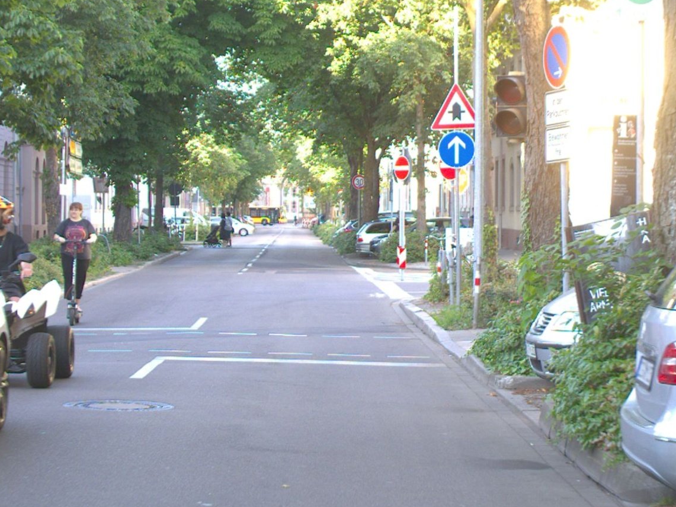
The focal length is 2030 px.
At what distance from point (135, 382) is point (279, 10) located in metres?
47.9

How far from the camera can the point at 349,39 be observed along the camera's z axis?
6712 cm

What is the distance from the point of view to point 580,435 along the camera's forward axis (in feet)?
39.8

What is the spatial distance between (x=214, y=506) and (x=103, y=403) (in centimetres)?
567

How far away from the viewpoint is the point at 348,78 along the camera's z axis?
69.1 metres

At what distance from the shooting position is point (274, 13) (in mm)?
69521

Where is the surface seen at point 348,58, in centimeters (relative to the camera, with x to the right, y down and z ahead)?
(36, -643, 6746)

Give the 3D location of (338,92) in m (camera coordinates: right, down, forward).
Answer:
(0.00, -5.91, 74.82)

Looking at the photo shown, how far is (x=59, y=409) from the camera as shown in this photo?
1527 cm

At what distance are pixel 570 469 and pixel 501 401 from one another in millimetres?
4769

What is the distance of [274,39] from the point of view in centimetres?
7144

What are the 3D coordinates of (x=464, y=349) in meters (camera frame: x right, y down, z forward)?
(1.57, 1.18, 25.33)

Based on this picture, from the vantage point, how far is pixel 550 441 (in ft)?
46.8

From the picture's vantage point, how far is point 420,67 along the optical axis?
63.8 metres

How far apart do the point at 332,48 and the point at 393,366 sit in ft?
153

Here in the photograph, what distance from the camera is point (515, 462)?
513 inches
